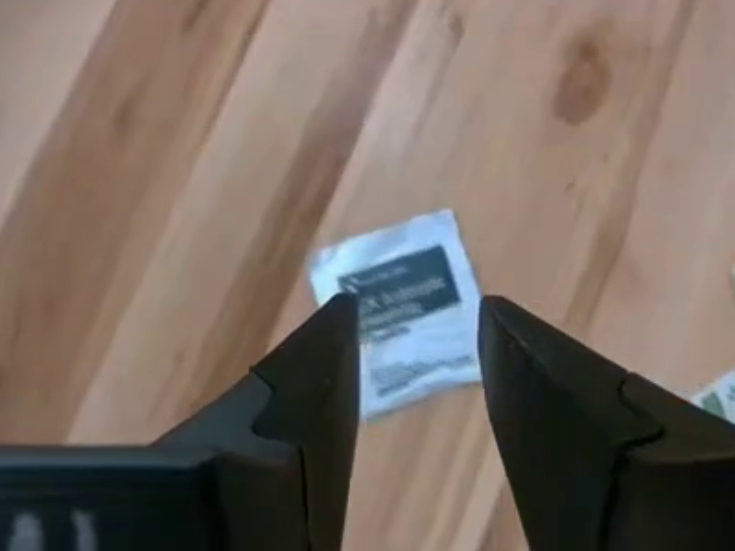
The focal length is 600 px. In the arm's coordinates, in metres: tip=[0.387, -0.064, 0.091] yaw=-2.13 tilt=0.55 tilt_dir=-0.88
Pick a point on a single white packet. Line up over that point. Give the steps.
Single white packet: pixel (400, 310)
Spot straight below the gripper: (353, 327)
Error right in the picture ≈ 0.015 m
Error up in the picture ≈ 0.006 m
Picture right, in the arm's axes = (cos(yaw), sin(yaw)) = (cos(-2.13), sin(-2.13)) = (-0.531, -0.848)
Picture up, in the arm's axes = (-sin(yaw), cos(yaw)) = (0.848, -0.531)
Move = error right × picture right + error up × picture up = 0.015 × (-0.531, -0.848) + 0.006 × (0.848, -0.531) = (-0.003, -0.016) m
Goal = tip + move = (0.387, -0.064) + (-0.003, -0.016) = (0.384, -0.080) m
Length of the move = √((-0.003)² + (-0.016)²) = 0.016 m
Already lined up (within 0.02 m)? 0.016 < 0.02, so yes
